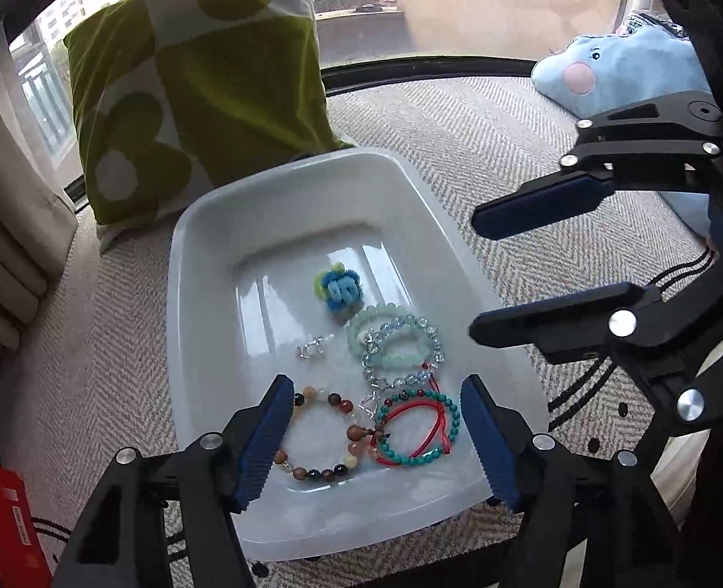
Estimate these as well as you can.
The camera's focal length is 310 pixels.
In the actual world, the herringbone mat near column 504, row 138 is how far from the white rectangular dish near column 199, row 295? ~44.2 cm
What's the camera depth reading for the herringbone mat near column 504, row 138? ~38.9 cm
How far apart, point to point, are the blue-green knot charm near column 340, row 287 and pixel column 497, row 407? ~17.3 cm
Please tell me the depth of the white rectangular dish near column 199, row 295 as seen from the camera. ~22.6 cm
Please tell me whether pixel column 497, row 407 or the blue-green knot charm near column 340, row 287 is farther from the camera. the blue-green knot charm near column 340, row 287
